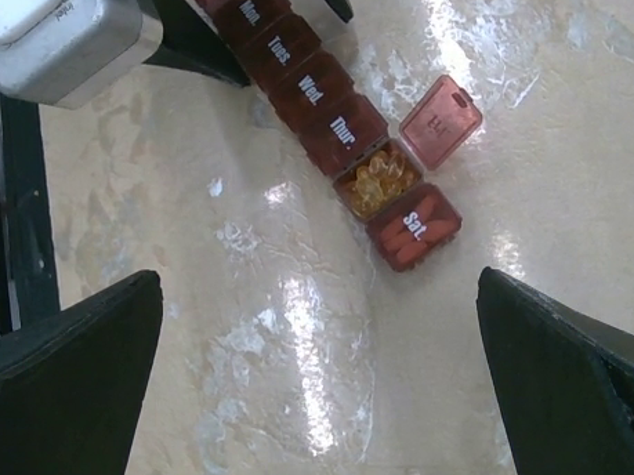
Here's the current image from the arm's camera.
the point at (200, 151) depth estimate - 307 millimeters
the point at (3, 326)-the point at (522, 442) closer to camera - The point at (522, 442)
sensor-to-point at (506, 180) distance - 265 millimeters
